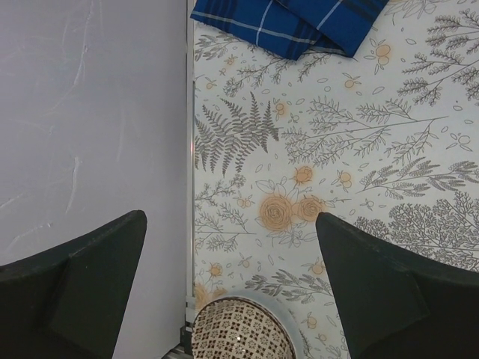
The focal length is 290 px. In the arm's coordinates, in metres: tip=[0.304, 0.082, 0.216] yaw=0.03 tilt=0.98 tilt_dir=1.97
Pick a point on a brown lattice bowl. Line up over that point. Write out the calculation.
Brown lattice bowl: pixel (243, 324)
Where the gripper would land: (317, 201)
Offset right in the image ≈ -0.060 m
Offset up in the image ≈ -0.124 m
Image right, in the arm's axes = (cos(yaw), sin(yaw)) = (cos(0.03), sin(0.03)) = (1.000, 0.030)
Image up, in the arm's axes = (-sin(yaw), cos(yaw)) = (-0.030, 1.000)
Move = offset right · image right + offset up · image up = -0.060 · (1.000, 0.030) + (-0.124) · (-0.030, 1.000) = (-0.056, -0.126) m
New position = tip + move = (0.304, 0.082) + (-0.056, -0.126) = (0.248, -0.044) m
Length of the move = √((-0.056)² + (-0.126)²) = 0.138 m
Lined up before the move (within 0.02 m)? 0.138 ≥ 0.02, so no
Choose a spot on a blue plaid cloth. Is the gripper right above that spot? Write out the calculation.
Blue plaid cloth: pixel (285, 28)
Where the gripper would land: (317, 201)
Offset right in the image ≈ -0.030 m
Offset up in the image ≈ 0.191 m
Image right, in the arm's axes = (cos(yaw), sin(yaw)) = (cos(0.03), sin(0.03)) = (1.000, 0.030)
Image up, in the arm's axes = (-sin(yaw), cos(yaw)) = (-0.030, 1.000)
Move = offset right · image right + offset up · image up = -0.030 · (1.000, 0.030) + 0.191 · (-0.030, 1.000) = (-0.036, 0.190) m
New position = tip + move = (0.304, 0.082) + (-0.036, 0.190) = (0.268, 0.272) m
Length of the move = √((-0.036)² + 0.190²) = 0.193 m
Lined up (within 0.02 m)? 0.193 ≥ 0.02, so no
